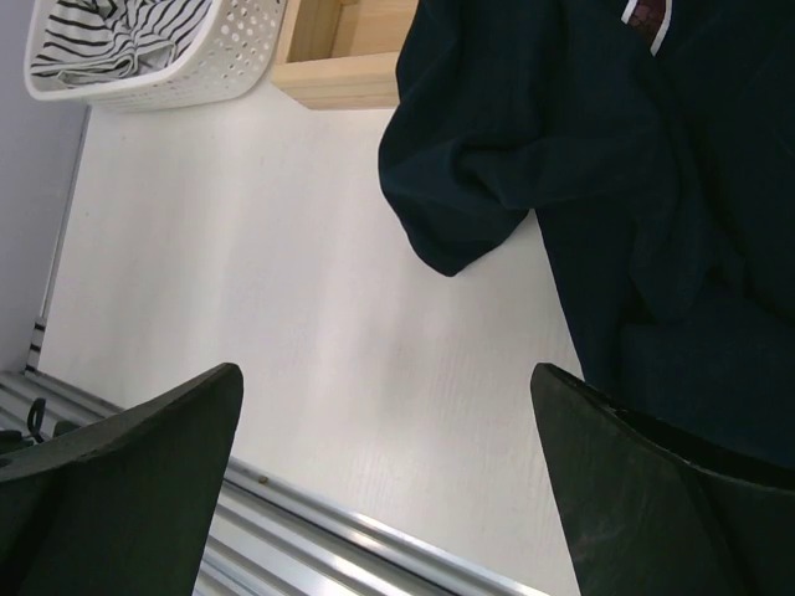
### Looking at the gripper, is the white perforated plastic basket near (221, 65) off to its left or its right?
Left.

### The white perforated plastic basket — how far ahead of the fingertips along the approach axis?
About 35.8 cm.

